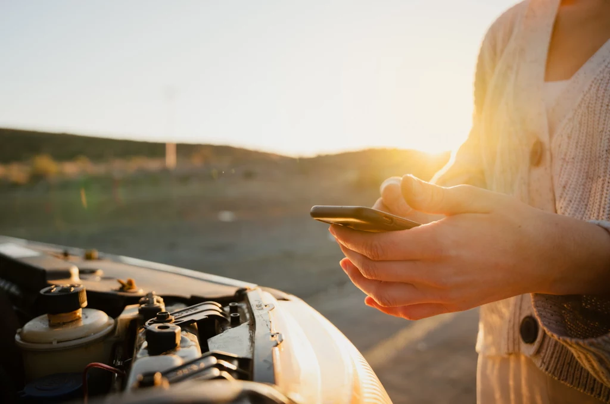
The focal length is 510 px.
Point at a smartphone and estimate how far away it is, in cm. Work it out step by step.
Position in the image: (360, 218)
Edge pixels: (309, 212), (417, 225)
Apparent size = √((417 - 309)² + (225 - 212)²) = 109 px
Physical size ≈ 9.7 cm
Distance from the camera = focal length · physical size / apparent size = 510 · 9.7 / 109 = 45.4 cm
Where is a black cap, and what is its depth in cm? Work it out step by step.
Position in the image: (62, 298)
Edge pixels: (40, 301), (86, 296)
Apparent size = √((86 - 40)² + (301 - 296)²) = 46 px
Physical size ≈ 5.3 cm
Distance from the camera = focal length · physical size / apparent size = 510 · 5.3 / 46 = 58.8 cm
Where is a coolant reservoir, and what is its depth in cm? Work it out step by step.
Position in the image: (65, 333)
Edge pixels: (25, 370), (94, 309)
Apparent size = √((94 - 25)² + (370 - 309)²) = 92 px
Physical size ≈ 10.5 cm
Distance from the camera = focal length · physical size / apparent size = 510 · 10.5 / 92 = 58.2 cm
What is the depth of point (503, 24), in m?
0.690
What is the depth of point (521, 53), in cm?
63.0
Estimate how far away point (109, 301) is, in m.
0.739
